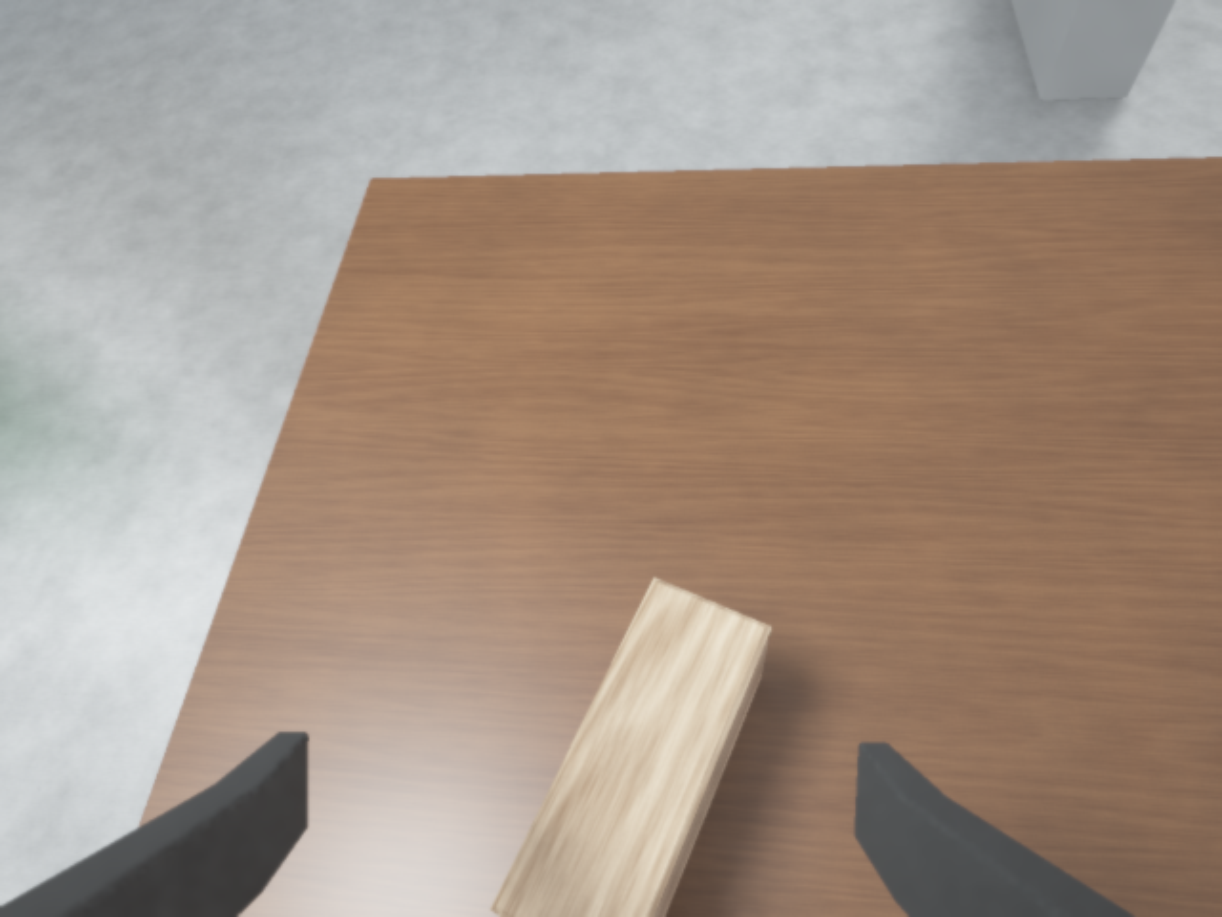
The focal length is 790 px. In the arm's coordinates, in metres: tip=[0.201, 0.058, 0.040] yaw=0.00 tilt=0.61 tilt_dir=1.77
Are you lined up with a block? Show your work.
Block: at (640, 765)
Going straight down, the gripper lands at: (616, 822)
Error right in the image ~ 0.005 m
Error up in the image ~ 0.012 m
Image right, in the arm's axes = (cos(yaw), sin(yaw)) = (cos(0.00), sin(0.00)) = (1.000, 0.000)
Image up, in the arm's axes = (-sin(yaw), cos(yaw)) = (0.000, 1.000)
Move = error right * image right + error up * image up = 0.005 * (1.000, 0.000) + 0.012 * (0.000, 1.000) = (0.005, 0.012) m
Target = tip + move = (0.201, 0.058) + (0.005, 0.012) = (0.206, 0.070) m
Distance to move = sqrt(0.005**2 + 0.012**2) = 0.013 m
Lined up (within 0.02 m)? 0.013 < 0.02, so yes
